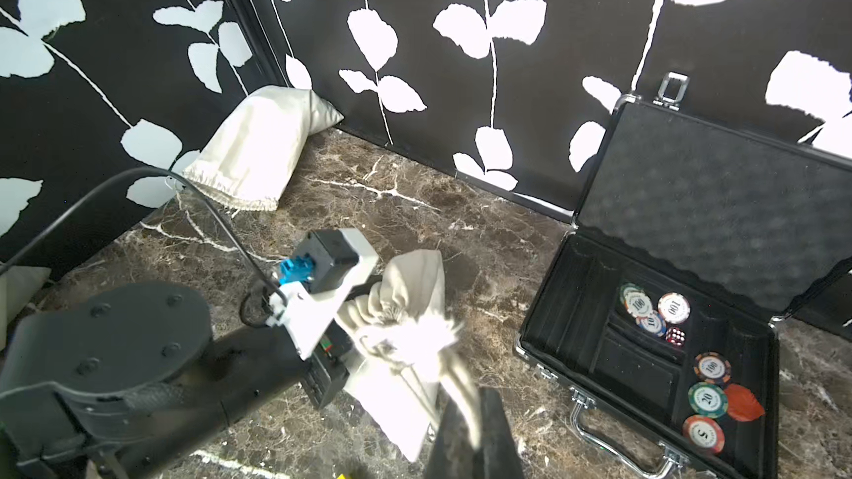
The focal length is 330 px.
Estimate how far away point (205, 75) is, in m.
0.644
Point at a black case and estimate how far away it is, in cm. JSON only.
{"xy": [733, 219], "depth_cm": 41.5}
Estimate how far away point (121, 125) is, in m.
0.559
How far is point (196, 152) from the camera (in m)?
0.677
